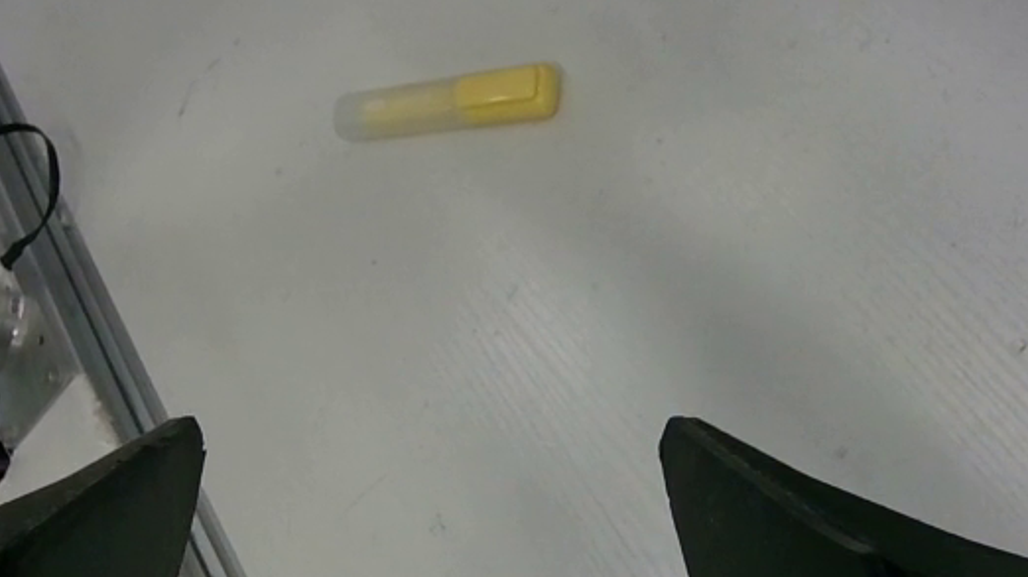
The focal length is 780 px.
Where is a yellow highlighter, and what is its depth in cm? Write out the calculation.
Location: (518, 95)
Edge pixels: (444, 79), (452, 129)
Apparent size = √((452 − 444)² + (129 − 79)²) = 51 px
Actual size ≈ 2.4 cm
Depth = focal length × actual size / apparent size = 780 × 2.4 / 51 = 36.7 cm
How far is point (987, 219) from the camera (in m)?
0.26
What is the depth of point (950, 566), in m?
0.07
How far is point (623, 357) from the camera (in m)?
0.32
